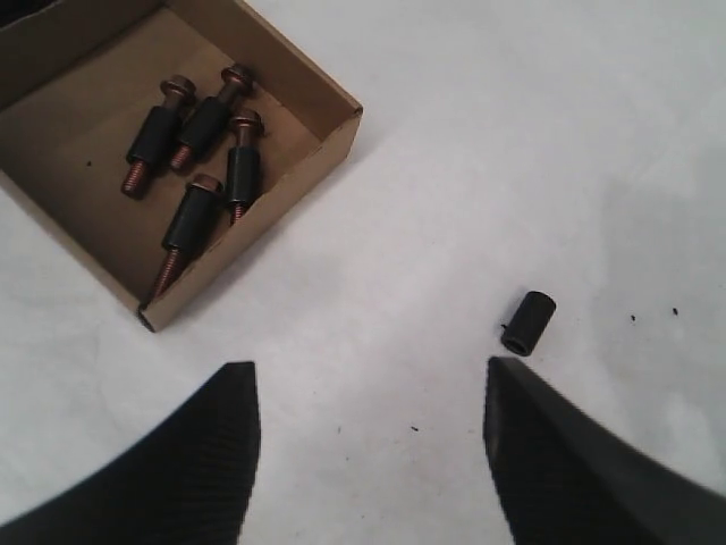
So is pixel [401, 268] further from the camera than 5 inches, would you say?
Yes

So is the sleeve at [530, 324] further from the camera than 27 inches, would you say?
No

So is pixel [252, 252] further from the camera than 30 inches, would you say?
No

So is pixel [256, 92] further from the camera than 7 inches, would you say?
Yes

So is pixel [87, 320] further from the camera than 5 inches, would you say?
Yes

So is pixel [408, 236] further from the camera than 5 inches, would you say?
Yes

